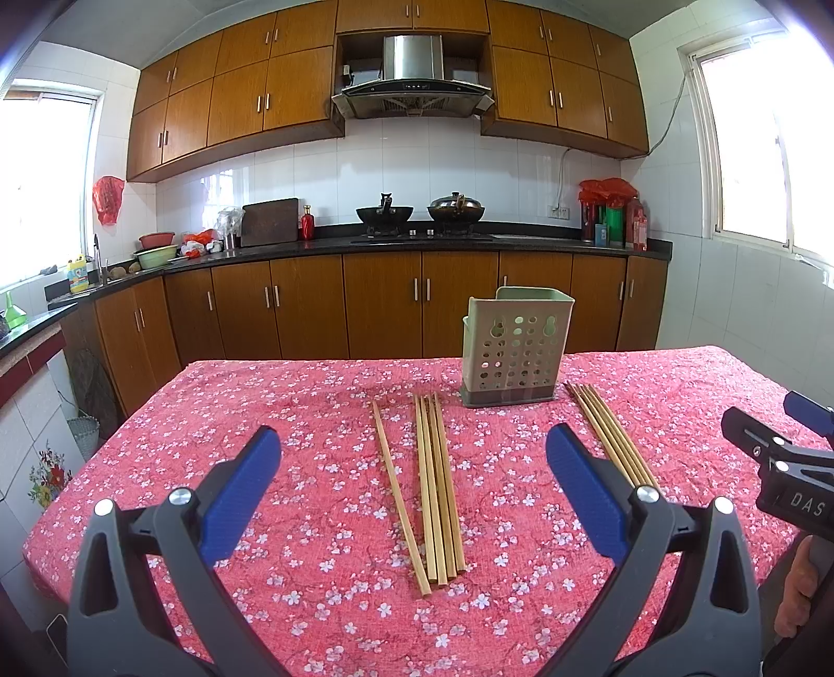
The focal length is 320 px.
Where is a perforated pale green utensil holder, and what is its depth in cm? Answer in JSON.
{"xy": [514, 332], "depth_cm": 37.2}
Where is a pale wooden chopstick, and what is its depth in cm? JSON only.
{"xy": [380, 431], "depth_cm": 35.1}
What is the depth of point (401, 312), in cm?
159.6
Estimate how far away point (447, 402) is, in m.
0.419
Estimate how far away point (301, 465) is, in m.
0.297
